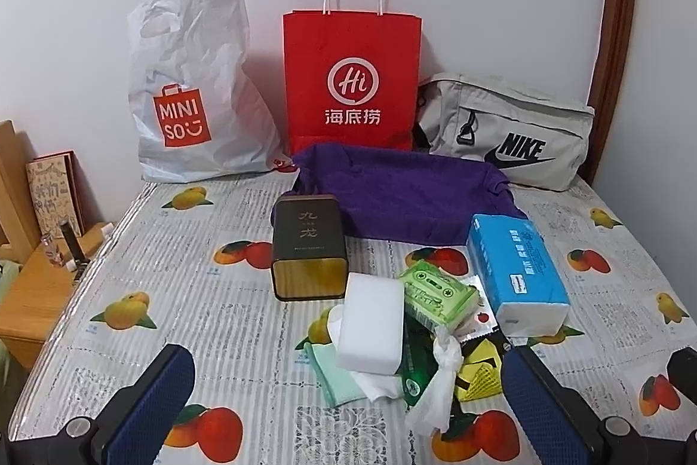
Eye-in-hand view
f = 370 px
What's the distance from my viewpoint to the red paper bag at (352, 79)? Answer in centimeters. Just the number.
57.4
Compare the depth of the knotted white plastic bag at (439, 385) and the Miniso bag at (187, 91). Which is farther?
Miniso bag
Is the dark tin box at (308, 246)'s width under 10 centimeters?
Yep
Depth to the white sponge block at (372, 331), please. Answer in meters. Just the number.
0.285
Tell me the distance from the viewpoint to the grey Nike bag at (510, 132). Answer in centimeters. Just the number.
59.2
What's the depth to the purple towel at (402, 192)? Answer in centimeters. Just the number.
58.8
